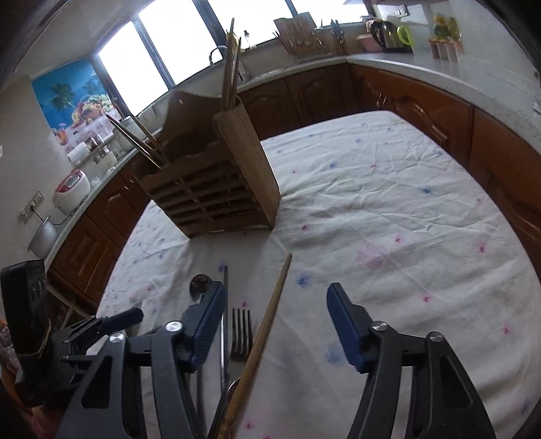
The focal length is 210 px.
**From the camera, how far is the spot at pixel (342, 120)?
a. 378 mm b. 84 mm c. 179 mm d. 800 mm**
a

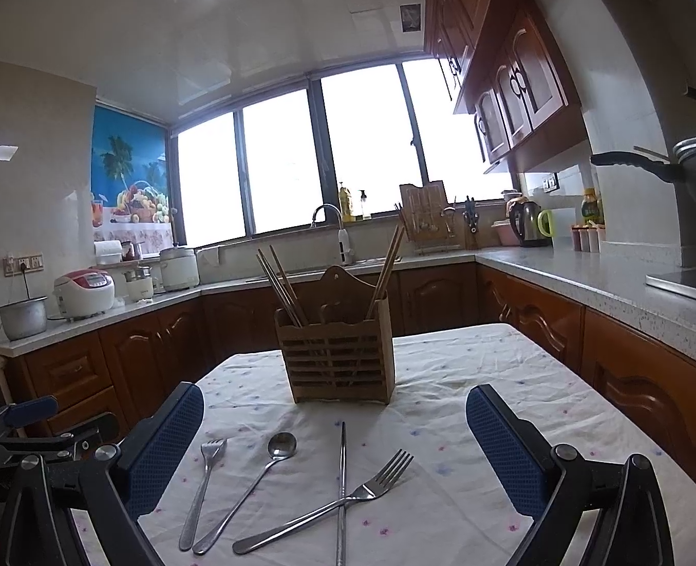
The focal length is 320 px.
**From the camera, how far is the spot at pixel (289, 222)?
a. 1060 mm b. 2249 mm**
b

